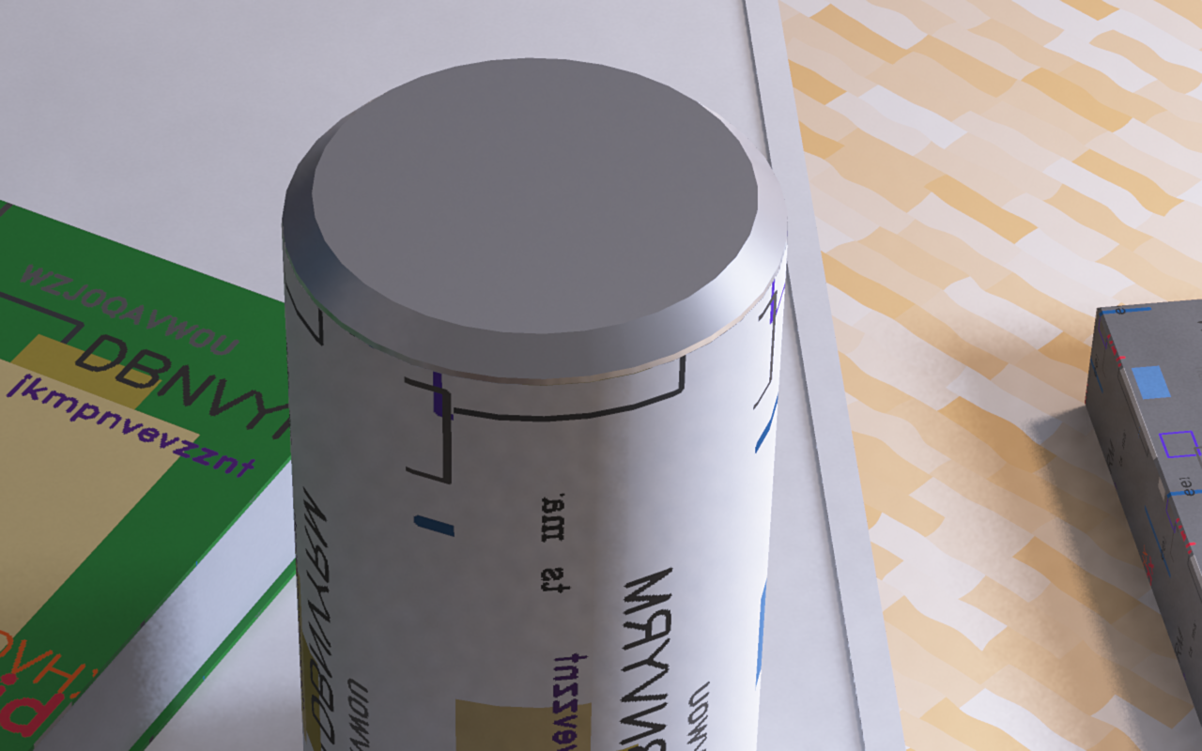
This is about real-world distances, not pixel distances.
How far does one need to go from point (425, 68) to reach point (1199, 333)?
301 mm

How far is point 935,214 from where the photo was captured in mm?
1080

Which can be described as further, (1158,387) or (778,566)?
(1158,387)

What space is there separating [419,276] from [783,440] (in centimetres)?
17.2

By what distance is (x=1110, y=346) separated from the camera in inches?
39.03

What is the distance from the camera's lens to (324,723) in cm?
57.2

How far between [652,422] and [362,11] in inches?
10.48

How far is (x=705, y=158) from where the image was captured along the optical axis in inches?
21.13

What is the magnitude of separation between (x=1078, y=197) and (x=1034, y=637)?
0.169 meters

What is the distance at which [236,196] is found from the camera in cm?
72.5

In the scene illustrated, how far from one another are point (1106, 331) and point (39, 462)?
1.374ft

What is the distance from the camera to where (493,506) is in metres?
0.523

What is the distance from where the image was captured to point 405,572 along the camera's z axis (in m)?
0.536

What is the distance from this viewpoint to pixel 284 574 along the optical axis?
65.0 centimetres

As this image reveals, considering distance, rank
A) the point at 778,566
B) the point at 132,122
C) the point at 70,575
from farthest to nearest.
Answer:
1. the point at 132,122
2. the point at 778,566
3. the point at 70,575

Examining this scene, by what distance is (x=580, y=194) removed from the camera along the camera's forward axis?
530mm

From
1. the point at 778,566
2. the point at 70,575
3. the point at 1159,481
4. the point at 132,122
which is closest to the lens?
the point at 70,575

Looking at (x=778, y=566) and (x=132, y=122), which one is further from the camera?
(x=132, y=122)

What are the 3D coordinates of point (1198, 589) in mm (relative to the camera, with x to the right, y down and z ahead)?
(136, 49, 929)

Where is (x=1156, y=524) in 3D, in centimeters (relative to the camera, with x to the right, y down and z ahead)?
(13.1, 3.5, 96.2)

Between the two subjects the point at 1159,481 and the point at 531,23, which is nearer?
the point at 531,23

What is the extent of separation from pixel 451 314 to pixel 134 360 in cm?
15.1

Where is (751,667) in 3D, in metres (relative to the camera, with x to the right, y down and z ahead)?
(0.021, 0.041, 0.572)
